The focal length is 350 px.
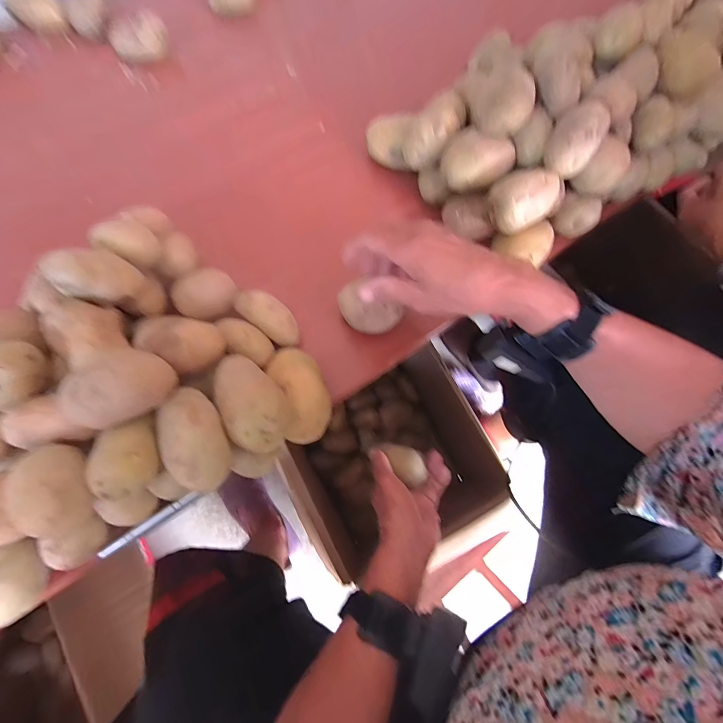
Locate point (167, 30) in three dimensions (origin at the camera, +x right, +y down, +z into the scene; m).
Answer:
(-0.294, -0.501, 0.524)

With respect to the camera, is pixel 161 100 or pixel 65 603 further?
pixel 161 100

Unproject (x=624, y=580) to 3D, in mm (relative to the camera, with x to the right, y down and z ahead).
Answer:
(201, 167, 264)

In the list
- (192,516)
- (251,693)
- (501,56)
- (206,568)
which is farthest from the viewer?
(192,516)

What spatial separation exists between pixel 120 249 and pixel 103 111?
336 mm

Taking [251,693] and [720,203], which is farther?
[720,203]

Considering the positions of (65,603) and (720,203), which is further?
(65,603)

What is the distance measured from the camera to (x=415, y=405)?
2.324ft

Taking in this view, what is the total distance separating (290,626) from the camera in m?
0.393

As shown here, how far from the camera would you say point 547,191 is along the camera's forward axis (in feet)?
1.162

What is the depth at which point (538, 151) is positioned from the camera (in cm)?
37.4

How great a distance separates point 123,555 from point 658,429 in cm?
69.7

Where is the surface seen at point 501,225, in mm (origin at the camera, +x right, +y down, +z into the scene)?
(149, -146, 370)

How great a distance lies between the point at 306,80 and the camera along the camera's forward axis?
525 mm

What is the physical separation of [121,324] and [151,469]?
0.456 feet

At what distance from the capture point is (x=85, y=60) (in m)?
0.517

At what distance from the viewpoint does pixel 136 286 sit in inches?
12.93

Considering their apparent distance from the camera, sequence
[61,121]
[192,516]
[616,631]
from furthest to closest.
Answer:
[192,516]
[61,121]
[616,631]

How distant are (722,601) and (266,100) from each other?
0.709 meters

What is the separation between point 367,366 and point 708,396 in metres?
0.292

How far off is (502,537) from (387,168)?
2.209 ft

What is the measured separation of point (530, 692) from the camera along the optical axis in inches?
9.27

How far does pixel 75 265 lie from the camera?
295 millimetres
